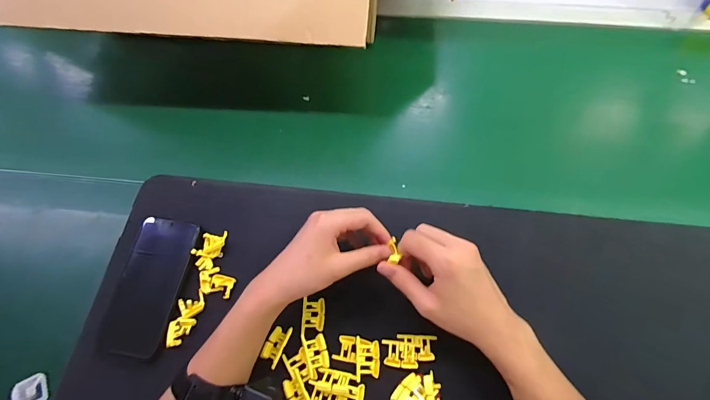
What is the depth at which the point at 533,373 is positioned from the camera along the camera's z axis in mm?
331

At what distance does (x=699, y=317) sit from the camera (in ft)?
1.59

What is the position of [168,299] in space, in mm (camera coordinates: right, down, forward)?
(-219, 117, 421)

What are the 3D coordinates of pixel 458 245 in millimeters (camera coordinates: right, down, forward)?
(103, 45, 356)

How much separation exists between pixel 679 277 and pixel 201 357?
63.8cm

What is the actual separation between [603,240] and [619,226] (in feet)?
0.11

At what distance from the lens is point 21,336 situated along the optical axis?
459 mm

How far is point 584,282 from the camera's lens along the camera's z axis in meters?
0.62

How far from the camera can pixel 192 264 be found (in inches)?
17.29

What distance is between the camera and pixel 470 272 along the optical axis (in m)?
0.34

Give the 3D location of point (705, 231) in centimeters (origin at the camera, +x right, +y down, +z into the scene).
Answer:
(48.2, 4.3, 49.2)

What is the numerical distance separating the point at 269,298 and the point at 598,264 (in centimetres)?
55.9

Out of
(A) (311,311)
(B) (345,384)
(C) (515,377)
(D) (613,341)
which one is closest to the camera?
(C) (515,377)

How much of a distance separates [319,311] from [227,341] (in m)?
0.11

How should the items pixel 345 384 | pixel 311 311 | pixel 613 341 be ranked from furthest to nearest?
1. pixel 613 341
2. pixel 311 311
3. pixel 345 384

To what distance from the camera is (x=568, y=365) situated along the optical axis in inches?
24.00

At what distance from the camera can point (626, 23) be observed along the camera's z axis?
676mm

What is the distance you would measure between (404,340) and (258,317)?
0.16 metres

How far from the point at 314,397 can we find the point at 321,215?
0.634 feet

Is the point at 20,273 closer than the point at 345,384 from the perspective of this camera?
No

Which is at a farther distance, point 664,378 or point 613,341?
point 613,341

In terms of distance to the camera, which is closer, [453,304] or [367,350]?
[453,304]

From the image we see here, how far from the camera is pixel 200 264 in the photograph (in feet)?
1.45
